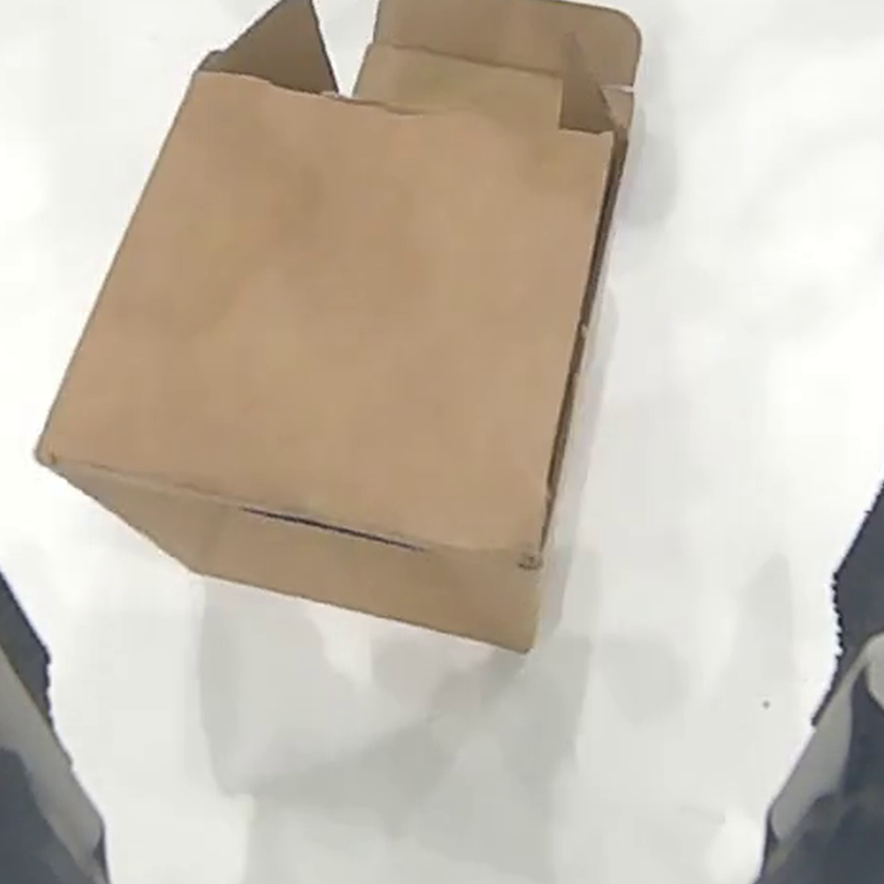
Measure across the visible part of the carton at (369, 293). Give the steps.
Physical size ~ 8.1 cm
Edges: (119, 247), (585, 334)
Apparent size = sqrt((585 - 119)**2 + (334 - 247)**2) = 474 px
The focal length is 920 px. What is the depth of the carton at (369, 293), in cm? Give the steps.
Distance from the camera = focal length * physical size / apparent size = 920 * 8.1 / 474 = 15.7 cm
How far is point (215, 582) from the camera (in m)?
0.210
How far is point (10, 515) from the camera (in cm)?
22.1
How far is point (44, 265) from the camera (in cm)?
25.2
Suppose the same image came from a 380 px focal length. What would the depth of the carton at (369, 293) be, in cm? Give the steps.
Distance from the camera = focal length * physical size / apparent size = 380 * 8.1 / 474 = 6.5 cm
